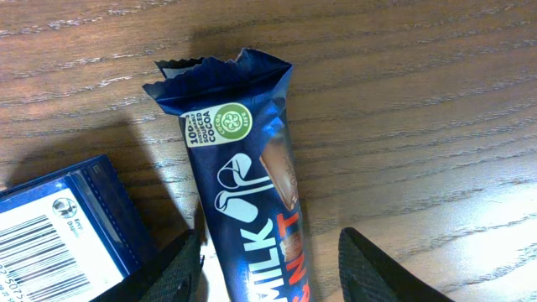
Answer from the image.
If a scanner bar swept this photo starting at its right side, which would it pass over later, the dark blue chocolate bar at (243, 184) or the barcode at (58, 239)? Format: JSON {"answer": "the barcode"}
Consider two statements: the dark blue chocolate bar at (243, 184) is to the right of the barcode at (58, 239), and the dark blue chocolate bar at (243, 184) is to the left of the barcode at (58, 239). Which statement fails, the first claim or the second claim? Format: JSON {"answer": "the second claim"}
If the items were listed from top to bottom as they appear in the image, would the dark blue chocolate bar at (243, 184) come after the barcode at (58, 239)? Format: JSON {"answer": "no"}
